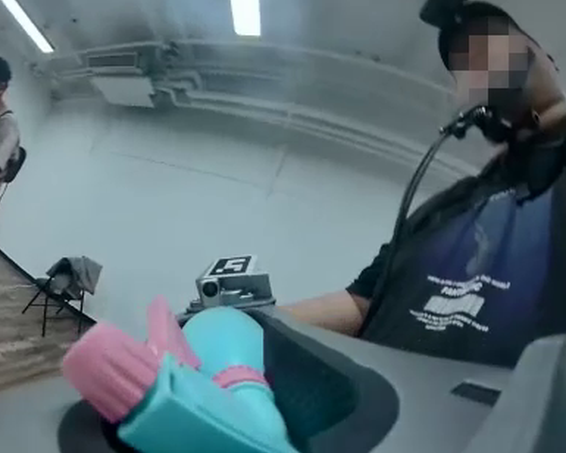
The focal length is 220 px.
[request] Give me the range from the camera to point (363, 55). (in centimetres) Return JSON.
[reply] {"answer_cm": 294.7}
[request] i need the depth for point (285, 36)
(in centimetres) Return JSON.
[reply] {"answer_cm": 273.1}
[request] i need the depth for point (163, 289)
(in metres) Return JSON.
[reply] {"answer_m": 2.780}
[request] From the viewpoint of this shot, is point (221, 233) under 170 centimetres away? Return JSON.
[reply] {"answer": false}
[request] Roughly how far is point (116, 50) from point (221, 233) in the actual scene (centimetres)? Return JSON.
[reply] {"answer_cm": 354.3}
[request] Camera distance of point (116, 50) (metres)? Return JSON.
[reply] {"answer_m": 2.354}
